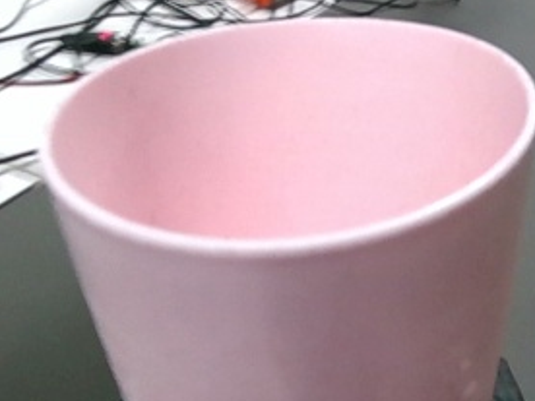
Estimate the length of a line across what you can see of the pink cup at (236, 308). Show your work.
True span: about 5.2 cm
Endpoints: (90, 308), (506, 308)
Apparent span = 506 - 90 = 416 px
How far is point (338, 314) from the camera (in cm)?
7.9
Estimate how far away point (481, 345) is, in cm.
9.7
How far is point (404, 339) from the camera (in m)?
0.084
